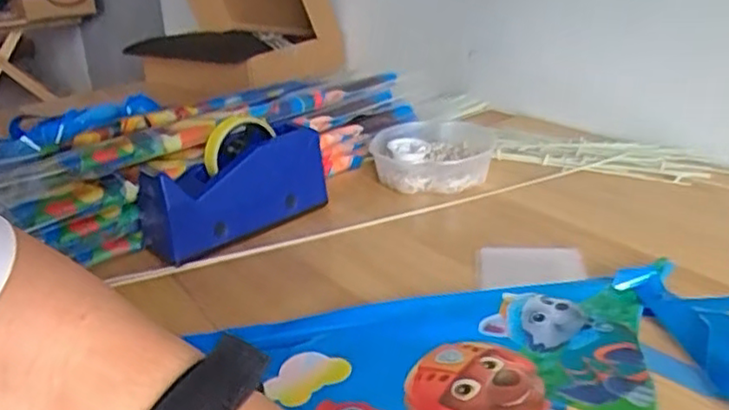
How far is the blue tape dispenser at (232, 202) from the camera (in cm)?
74.6
